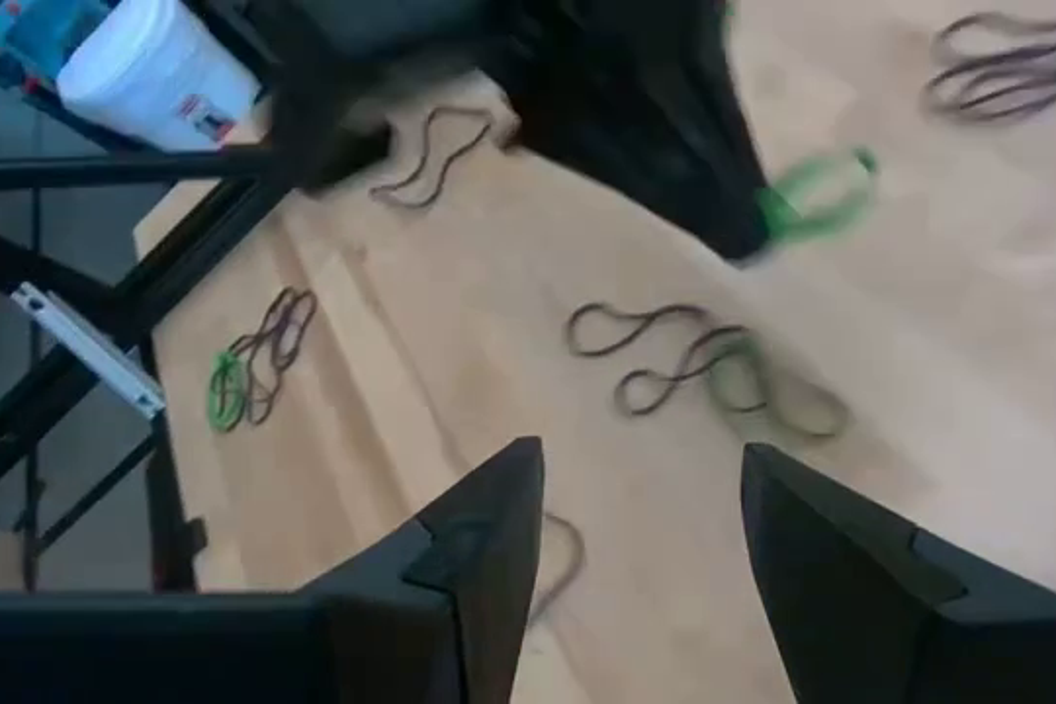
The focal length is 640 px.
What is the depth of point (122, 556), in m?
1.936
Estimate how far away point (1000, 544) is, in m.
0.258
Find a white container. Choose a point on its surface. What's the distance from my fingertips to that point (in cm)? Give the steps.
Where the fingertips would meet: pixel (647, 463), depth ~ 10.9 cm
White container: pixel (157, 85), depth ~ 188.3 cm
Forward = object depth - fingertip depth = 188.3 - 10.9 = 177.4 cm
Right of the fingertips ~ -129.6 cm
Down from the fingertips ~ -82.9 cm
Total distance = sqrt(forward**2 + right**2 + down**2) = sqrt(177.4**2 + (-129.6)**2 + (-82.9)**2) = 234.8 cm
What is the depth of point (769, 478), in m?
0.091
